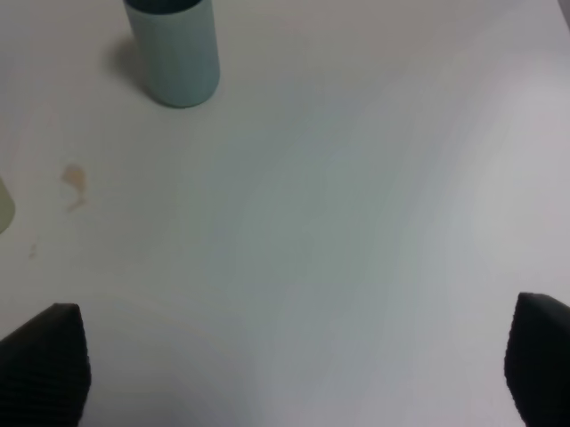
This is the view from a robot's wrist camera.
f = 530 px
| jaw tips to the teal cup forward along the gripper's pointing direction | 32 cm |
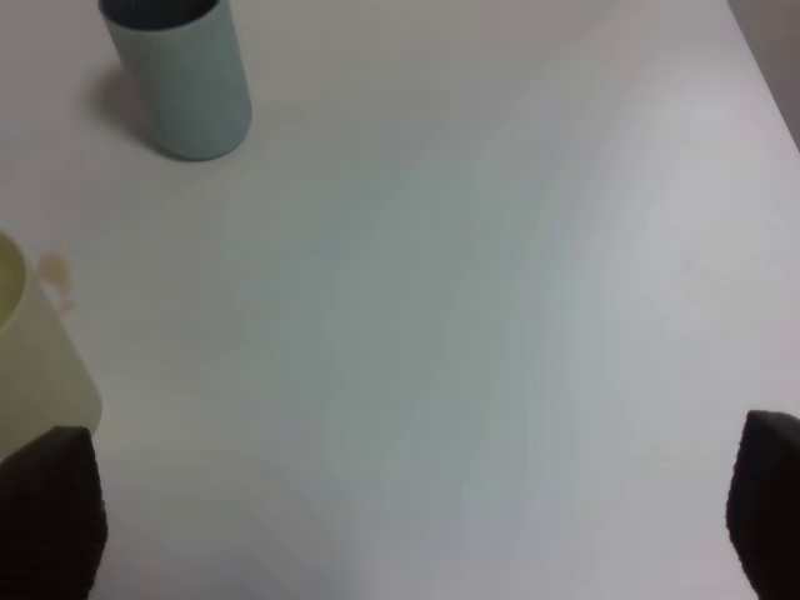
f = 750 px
| jaw tips to the teal cup forward along the gripper's pointing direction | 31 cm |
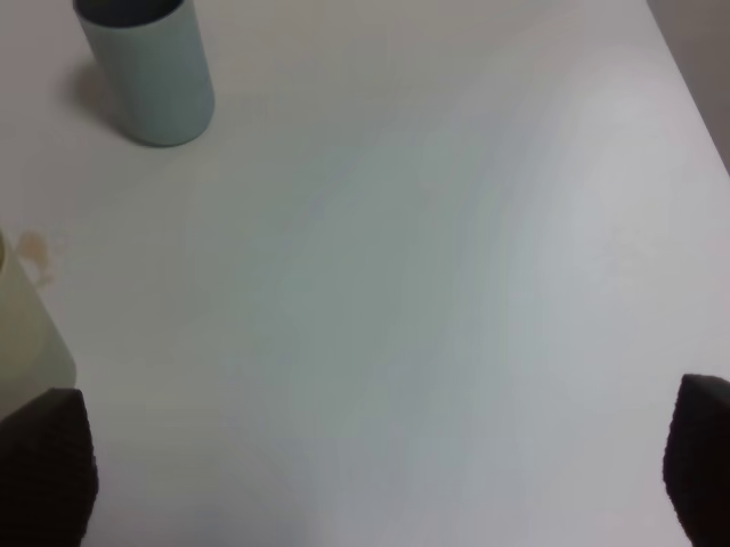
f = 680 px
| jaw tips to the teal cup forward along the gripper's pointing direction | 31 cm |
